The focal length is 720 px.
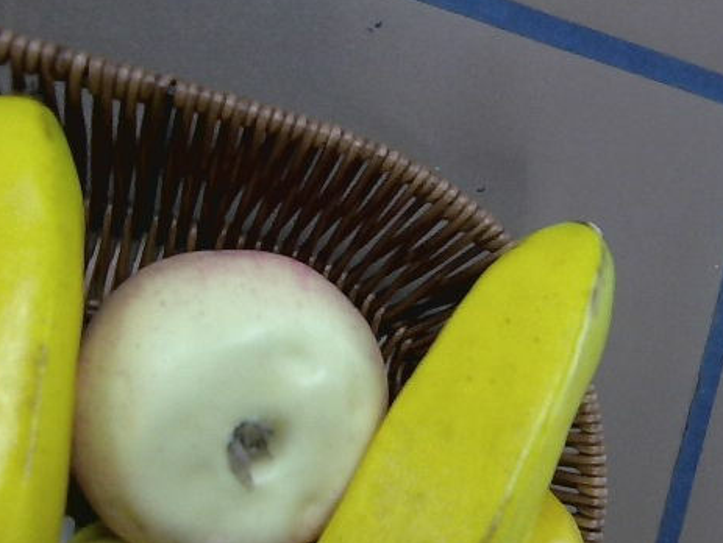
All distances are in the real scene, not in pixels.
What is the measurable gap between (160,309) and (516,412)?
80 mm

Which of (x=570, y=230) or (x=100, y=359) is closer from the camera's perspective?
(x=100, y=359)

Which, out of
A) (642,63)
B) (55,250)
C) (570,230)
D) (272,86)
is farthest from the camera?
(642,63)

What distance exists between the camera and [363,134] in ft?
0.78

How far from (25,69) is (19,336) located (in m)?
0.07

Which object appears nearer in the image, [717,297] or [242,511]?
[242,511]

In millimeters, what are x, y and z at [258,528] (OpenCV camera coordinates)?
(-23, 57, 160)

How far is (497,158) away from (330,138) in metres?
0.08

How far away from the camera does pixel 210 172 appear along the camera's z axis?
0.20m

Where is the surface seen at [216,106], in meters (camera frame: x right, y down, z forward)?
(-0.036, -0.041, 0.182)

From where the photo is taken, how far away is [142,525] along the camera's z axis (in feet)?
0.51

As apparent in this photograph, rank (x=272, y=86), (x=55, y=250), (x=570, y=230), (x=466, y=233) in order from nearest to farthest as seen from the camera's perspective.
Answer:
(x=55, y=250) < (x=570, y=230) < (x=466, y=233) < (x=272, y=86)

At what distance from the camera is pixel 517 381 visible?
0.506 ft

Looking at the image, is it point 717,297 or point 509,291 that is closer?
point 509,291

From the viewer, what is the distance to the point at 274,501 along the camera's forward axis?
160mm

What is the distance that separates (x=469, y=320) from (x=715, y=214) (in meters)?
0.16

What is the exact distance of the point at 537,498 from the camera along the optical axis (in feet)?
0.50

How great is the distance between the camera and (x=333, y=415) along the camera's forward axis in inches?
6.42

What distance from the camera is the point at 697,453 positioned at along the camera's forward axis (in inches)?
11.00

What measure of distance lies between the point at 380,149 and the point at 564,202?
94 millimetres

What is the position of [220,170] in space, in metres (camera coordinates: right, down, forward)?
(-0.039, -0.028, 0.201)

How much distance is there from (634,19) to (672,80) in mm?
26

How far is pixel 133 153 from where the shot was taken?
197mm
